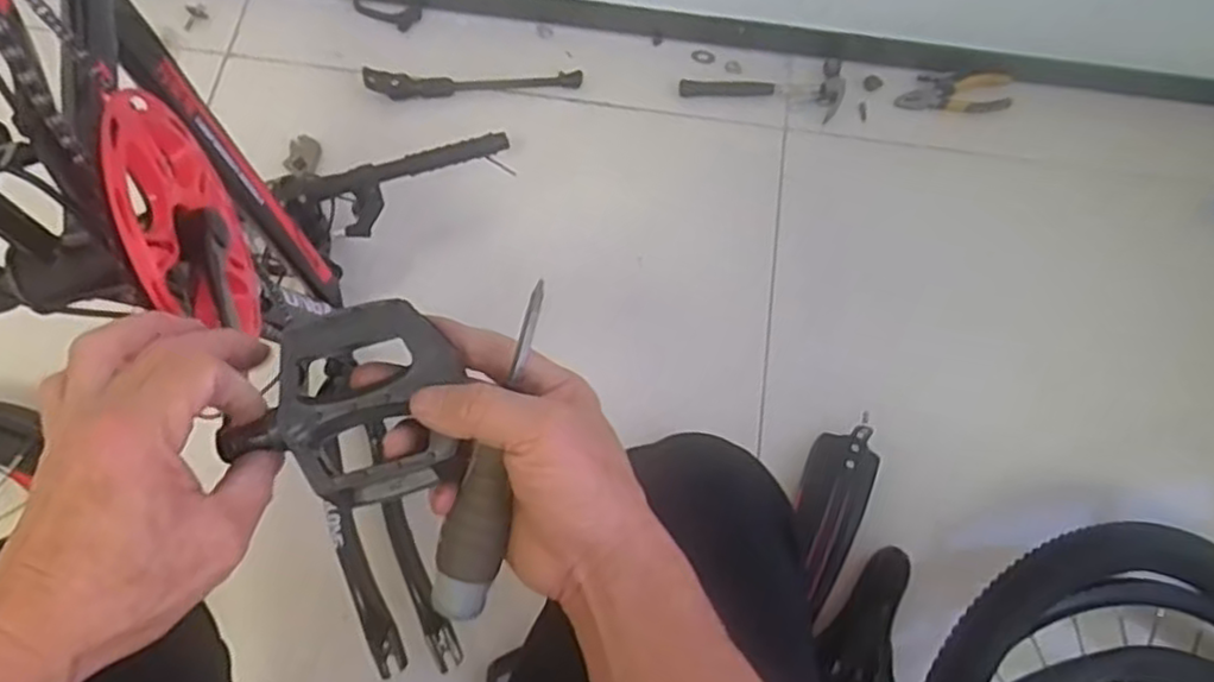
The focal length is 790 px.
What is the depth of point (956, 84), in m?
1.058
